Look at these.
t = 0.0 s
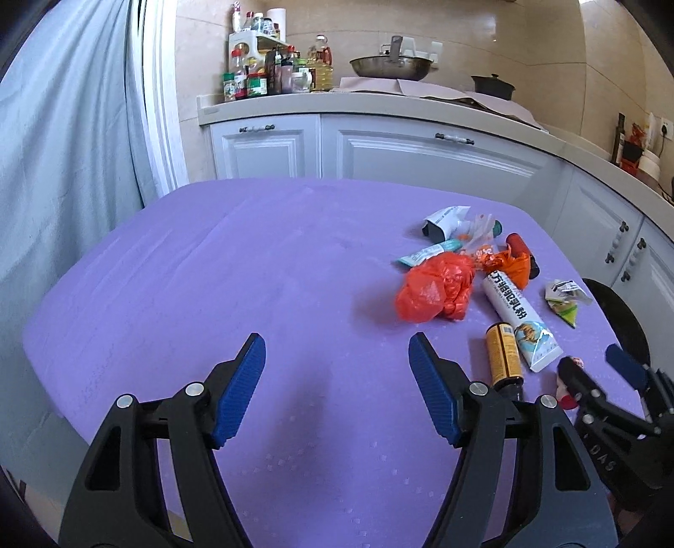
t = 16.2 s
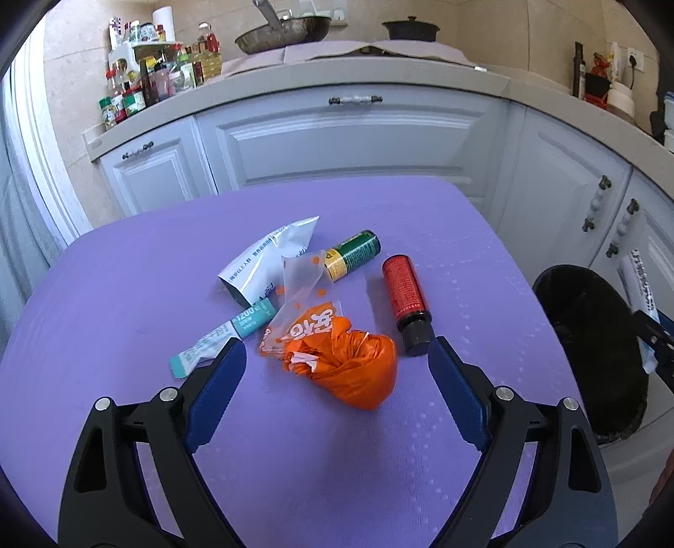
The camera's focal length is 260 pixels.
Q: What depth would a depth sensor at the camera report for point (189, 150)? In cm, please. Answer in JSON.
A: {"answer_cm": 52.8}
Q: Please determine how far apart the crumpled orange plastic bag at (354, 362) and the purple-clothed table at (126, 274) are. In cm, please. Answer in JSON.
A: {"answer_cm": 28.5}
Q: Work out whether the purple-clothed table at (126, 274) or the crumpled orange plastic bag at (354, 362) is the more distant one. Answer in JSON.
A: {"answer": "purple-clothed table"}
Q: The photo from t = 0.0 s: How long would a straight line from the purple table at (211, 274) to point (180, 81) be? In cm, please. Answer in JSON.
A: {"answer_cm": 73.4}
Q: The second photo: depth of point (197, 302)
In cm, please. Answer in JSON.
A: {"answer_cm": 19.5}
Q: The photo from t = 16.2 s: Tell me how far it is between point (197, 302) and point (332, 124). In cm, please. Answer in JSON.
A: {"answer_cm": 50.6}
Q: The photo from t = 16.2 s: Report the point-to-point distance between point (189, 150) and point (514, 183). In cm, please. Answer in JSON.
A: {"answer_cm": 84.7}
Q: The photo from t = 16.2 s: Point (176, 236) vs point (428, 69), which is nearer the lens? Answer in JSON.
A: {"answer": "point (176, 236)"}
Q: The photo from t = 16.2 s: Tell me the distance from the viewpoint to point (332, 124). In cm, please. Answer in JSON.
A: {"answer_cm": 53.0}
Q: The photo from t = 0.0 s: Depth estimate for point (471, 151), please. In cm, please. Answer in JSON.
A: {"answer_cm": 63.4}
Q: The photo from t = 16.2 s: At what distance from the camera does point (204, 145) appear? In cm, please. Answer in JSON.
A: {"answer_cm": 53.8}
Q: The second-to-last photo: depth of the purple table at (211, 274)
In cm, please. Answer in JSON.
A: {"answer_cm": 24.9}
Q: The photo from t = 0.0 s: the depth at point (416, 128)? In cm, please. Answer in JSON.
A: {"answer_cm": 62.6}
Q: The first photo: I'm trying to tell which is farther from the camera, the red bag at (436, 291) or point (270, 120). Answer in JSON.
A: {"answer": "point (270, 120)"}
